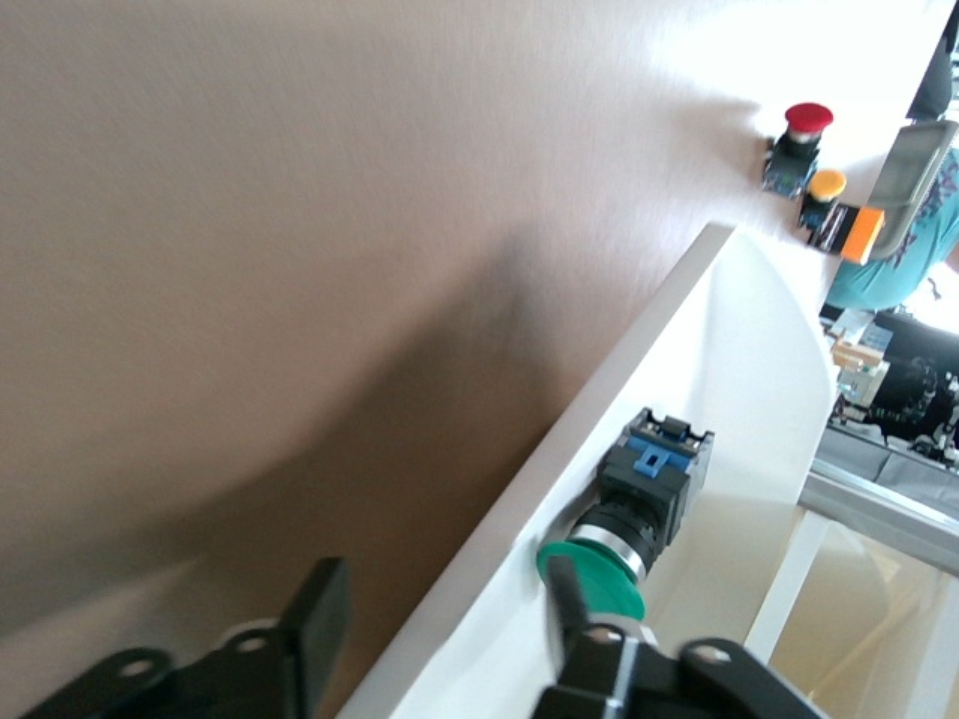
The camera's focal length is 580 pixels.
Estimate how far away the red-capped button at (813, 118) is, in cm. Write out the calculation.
Actual size ≈ 3.7 cm
Endpoints: (785, 118), (832, 118)
Size in pixels = 832 - 785 = 47 px
Depth = focal length * actual size / size in pixels = 580 * 3.7 / 47 = 45.7 cm
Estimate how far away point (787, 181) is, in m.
0.518
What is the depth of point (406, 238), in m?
0.200
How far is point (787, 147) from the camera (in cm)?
49.9
